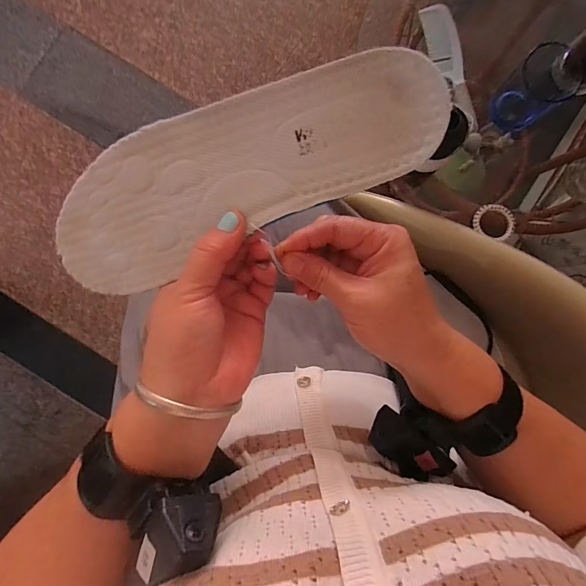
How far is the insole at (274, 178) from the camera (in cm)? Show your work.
Endpoints: (56, 252), (442, 76)
Real size: about 24.4 cm
Apparent size = sqrt((442 - 56)^2 + (252 - 76)^2) = 424 px
Focal length: about 370 px
Distance from the camera = focal length * real size / apparent size = 370 * 24.4 / 424 = 21.3 cm
